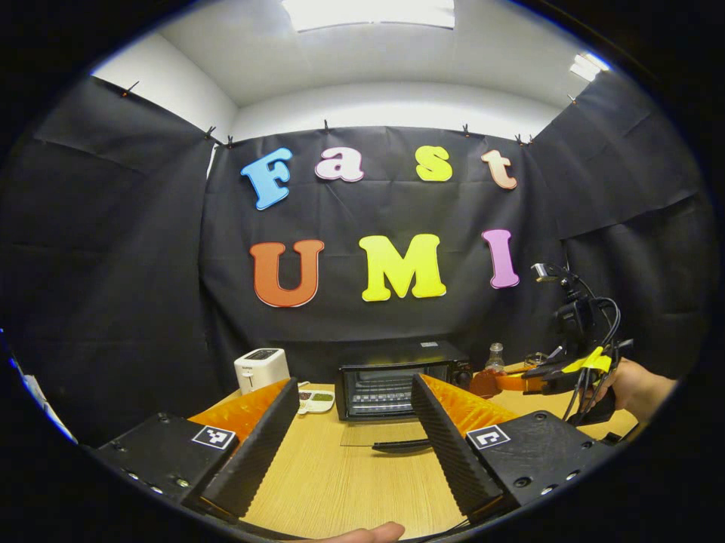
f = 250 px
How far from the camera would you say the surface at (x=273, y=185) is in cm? 100 cm.
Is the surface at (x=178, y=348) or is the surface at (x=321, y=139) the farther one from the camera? The surface at (x=321, y=139).
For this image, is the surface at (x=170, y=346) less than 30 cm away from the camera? No.
